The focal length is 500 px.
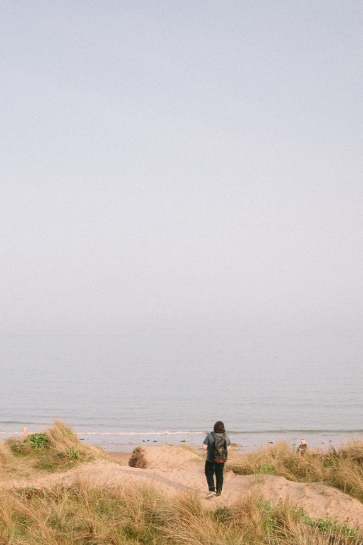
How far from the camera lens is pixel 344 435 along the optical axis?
27.3m

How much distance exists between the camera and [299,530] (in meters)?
6.32

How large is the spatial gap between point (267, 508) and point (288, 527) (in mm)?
1455

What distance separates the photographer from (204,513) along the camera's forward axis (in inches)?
317

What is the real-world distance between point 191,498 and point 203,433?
2015 cm

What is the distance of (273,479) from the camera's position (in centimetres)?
1230

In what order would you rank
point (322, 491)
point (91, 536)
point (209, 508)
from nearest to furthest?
point (91, 536), point (209, 508), point (322, 491)

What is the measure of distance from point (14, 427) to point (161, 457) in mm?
15560

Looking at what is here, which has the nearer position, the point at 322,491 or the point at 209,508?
the point at 209,508

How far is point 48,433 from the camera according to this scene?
14.6 meters

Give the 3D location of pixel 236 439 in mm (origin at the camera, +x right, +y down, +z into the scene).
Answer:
(3018, 9292, 26195)

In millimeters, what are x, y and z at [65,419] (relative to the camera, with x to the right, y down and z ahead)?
(-7716, 9923, 31424)

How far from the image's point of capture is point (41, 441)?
564 inches

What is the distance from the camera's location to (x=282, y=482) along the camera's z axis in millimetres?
11964

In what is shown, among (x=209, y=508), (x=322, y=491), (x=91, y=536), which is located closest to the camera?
(x=91, y=536)

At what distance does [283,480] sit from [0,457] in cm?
777

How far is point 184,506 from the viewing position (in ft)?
26.8

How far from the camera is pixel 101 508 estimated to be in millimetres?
8180

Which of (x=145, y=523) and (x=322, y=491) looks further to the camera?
(x=322, y=491)

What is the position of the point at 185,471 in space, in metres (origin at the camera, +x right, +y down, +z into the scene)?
(0.13, 6.07, 14.23)

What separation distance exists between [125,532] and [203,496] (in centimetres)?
397

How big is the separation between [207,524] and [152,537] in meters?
0.87

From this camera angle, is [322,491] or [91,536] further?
[322,491]
